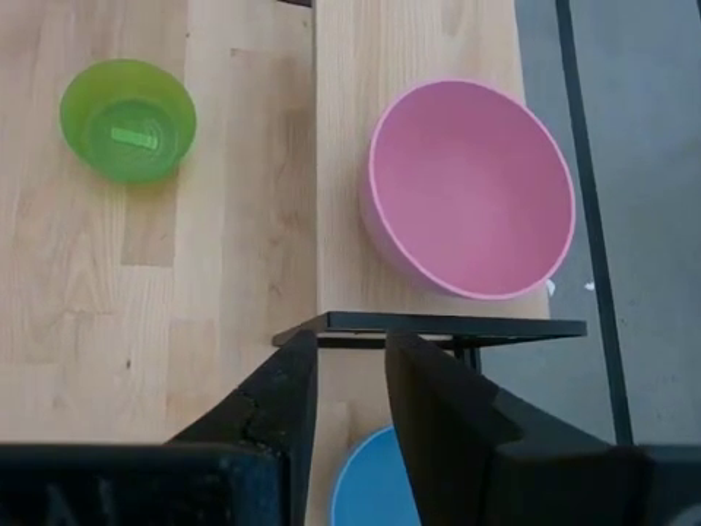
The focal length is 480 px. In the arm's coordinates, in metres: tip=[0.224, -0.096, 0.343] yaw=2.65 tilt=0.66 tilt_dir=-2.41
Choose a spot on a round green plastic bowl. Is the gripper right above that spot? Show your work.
Round green plastic bowl: pixel (127, 104)
Spot straight below the gripper: (213, 381)
Gap right in the picture ≈ -0.100 m
Gap up in the picture ≈ 0.267 m
Picture right, in the arm's axes = (cos(yaw), sin(yaw)) = (cos(2.65), sin(2.65)) = (-0.882, 0.472)
Picture up, in the arm's axes = (-sin(yaw), cos(yaw)) = (-0.472, -0.882)
Move = gap right * picture right + gap up * picture up = -0.100 * (-0.882, 0.472) + 0.267 * (-0.472, -0.882) = (-0.038, -0.283) m
Goal = tip + move = (0.224, -0.096) + (-0.038, -0.283) = (0.186, -0.379) m
Length of the move = sqrt((-0.038)^2 + (-0.283)^2) = 0.286 m
Lined up (within 0.02 m)? 0.286 >= 0.02, so no
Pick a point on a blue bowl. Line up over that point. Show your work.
Blue bowl: pixel (374, 498)
Spot straight below the gripper: (213, 381)
Gap right in the picture ≈ 0.153 m
Gap up in the picture ≈ -0.106 m
Picture right, in the arm's axes = (cos(yaw), sin(yaw)) = (cos(2.65), sin(2.65)) = (-0.882, 0.472)
Picture up, in the arm's axes = (-sin(yaw), cos(yaw)) = (-0.472, -0.882)
Move = gap right * picture right + gap up * picture up = 0.153 * (-0.882, 0.472) + (-0.106) * (-0.472, -0.882) = (-0.085, 0.166) m
Goal = tip + move = (0.224, -0.096) + (-0.085, 0.166) = (0.139, 0.070) m
Length of the move = sqrt((-0.085)^2 + 0.166^2) = 0.186 m
Lined up before the move (within 0.02 m)? 0.186 >= 0.02, so no
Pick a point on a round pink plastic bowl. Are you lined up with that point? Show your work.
Round pink plastic bowl: pixel (468, 189)
Spot straight below the gripper: (213, 381)
Gap right in the picture ≈ 0.170 m
Gap up in the picture ≈ 0.140 m
Picture right, in the arm's axes = (cos(yaw), sin(yaw)) = (cos(2.65), sin(2.65)) = (-0.882, 0.472)
Picture up, in the arm's axes = (-sin(yaw), cos(yaw)) = (-0.472, -0.882)
Move = gap right * picture right + gap up * picture up = 0.170 * (-0.882, 0.472) + 0.140 * (-0.472, -0.882) = (-0.216, -0.043) m
Goal = tip + move = (0.224, -0.096) + (-0.216, -0.043) = (0.008, -0.139) m
Length of the move = sqrt((-0.216)^2 + (-0.043)^2) = 0.220 m
Lined up (within 0.02 m)? 0.220 >= 0.02, so no
